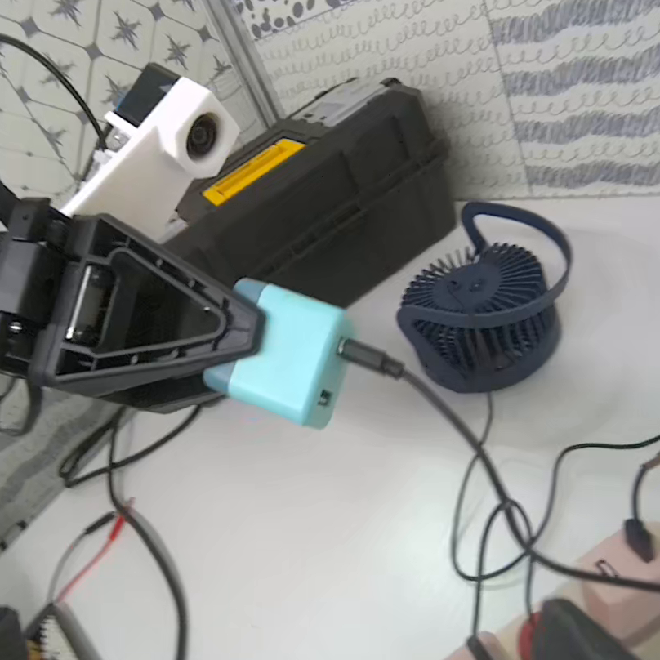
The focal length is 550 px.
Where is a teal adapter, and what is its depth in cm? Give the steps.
Position in the image: (284, 379)
Endpoints: (263, 408), (302, 296)
Apparent size = √((302 - 263)² + (408 - 296)²) = 119 px
Real size ≈ 3.9 cm
Distance = focal length × real size / apparent size = 550 × 3.9 / 119 = 18.0 cm
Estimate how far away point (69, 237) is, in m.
0.23
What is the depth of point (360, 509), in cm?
45.7
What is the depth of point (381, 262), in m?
0.67
